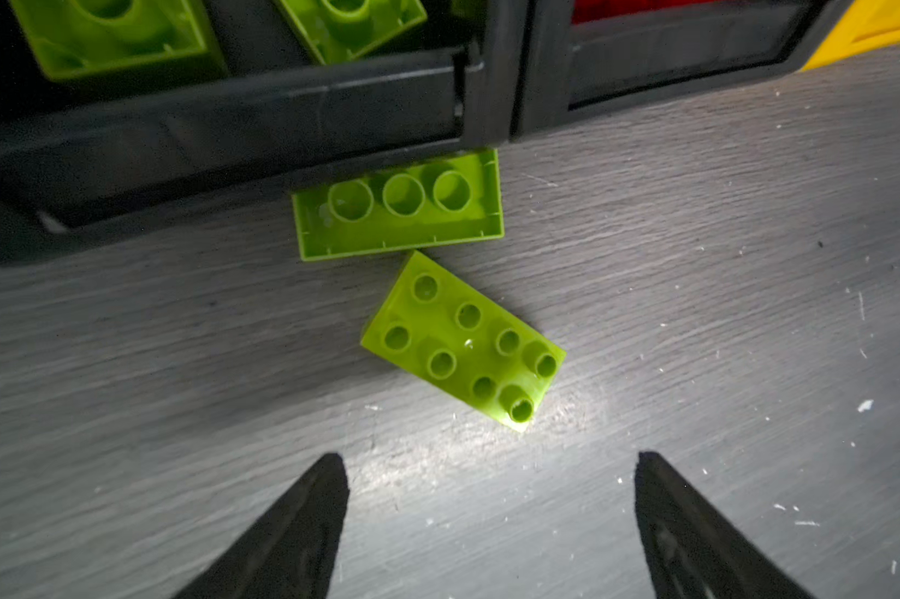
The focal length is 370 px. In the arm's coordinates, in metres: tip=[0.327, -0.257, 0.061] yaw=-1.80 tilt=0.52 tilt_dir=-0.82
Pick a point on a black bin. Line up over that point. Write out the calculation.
Black bin: at (232, 125)
Going straight down, the gripper lands at: (444, 407)
Error right in the image ≈ -0.053 m
Error up in the image ≈ 0.079 m
Image right, in the arm's axes = (cos(yaw), sin(yaw)) = (cos(-1.80), sin(-1.80)) = (-0.227, -0.974)
Image up, in the arm's axes = (-sin(yaw), cos(yaw)) = (0.974, -0.227)
Move = error right * image right + error up * image up = -0.053 * (-0.227, -0.974) + 0.079 * (0.974, -0.227) = (0.089, 0.034) m
Target = tip + move = (0.327, -0.257) + (0.089, 0.034) = (0.416, -0.223) m
Length of the move = sqrt(0.089^2 + 0.034^2) = 0.095 m
Lined up to begin with (within 0.02 m)? 0.095 >= 0.02, so no
